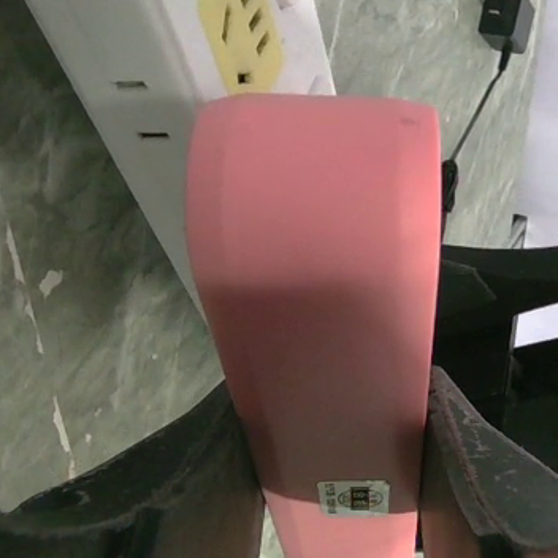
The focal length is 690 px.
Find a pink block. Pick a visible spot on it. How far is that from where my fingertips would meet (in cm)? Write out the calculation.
Where the fingertips would meet: pixel (347, 374), depth: about 14.9 cm
Pink block: pixel (314, 187), depth: about 8.3 cm
Ahead = object depth - fingertip depth = 8.3 - 14.9 = -6.6 cm
Right of the fingertips: about -0.1 cm
Down from the fingertips: about -3.0 cm
Straight-line distance = sqrt(ahead^2 + right^2 + down^2) = sqrt((-6.6)^2 + (-0.1)^2 + (-3.0)^2) = 7.3 cm
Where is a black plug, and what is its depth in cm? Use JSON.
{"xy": [509, 11], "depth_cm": 47.3}
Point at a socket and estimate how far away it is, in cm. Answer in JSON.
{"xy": [235, 3], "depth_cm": 16.1}
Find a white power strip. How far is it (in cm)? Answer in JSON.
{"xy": [156, 5], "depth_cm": 13.8}
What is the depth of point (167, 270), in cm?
24.3
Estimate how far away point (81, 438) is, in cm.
22.5
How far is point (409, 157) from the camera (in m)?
0.085
